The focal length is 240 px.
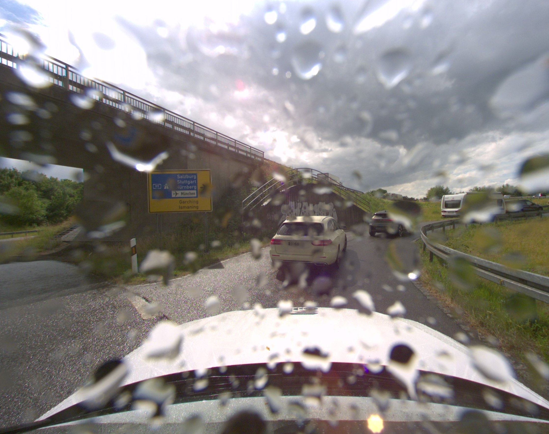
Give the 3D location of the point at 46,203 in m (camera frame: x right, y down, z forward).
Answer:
(-45.12, -2.72, 52.00)

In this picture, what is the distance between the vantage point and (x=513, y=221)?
16.8m

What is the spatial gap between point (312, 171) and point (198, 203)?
11317 millimetres

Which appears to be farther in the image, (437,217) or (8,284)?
(437,217)

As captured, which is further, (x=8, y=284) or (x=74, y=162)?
(x=74, y=162)

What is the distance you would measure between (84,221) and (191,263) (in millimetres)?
19117

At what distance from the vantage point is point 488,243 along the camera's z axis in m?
9.66

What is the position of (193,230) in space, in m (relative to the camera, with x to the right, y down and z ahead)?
(-4.42, 0.73, 13.75)

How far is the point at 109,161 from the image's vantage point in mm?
16692

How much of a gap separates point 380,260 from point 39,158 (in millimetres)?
20405

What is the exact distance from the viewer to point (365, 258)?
7812mm

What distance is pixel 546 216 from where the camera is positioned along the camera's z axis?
61.2 ft

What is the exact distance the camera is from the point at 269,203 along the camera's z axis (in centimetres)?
1551

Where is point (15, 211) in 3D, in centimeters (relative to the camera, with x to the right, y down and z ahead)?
(-4171, -97, 4279)

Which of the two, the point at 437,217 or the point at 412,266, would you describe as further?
the point at 437,217

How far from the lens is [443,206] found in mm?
21195

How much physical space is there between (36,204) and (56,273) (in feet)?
165

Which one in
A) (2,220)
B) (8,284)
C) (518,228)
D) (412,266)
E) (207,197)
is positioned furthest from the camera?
(2,220)

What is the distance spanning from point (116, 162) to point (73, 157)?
2130 millimetres

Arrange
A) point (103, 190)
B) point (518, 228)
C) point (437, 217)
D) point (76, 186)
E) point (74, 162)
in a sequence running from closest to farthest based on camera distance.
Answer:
point (518, 228)
point (74, 162)
point (103, 190)
point (437, 217)
point (76, 186)

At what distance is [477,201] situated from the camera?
1960 cm

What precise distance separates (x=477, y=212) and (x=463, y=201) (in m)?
1.80

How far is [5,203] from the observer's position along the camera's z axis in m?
42.9
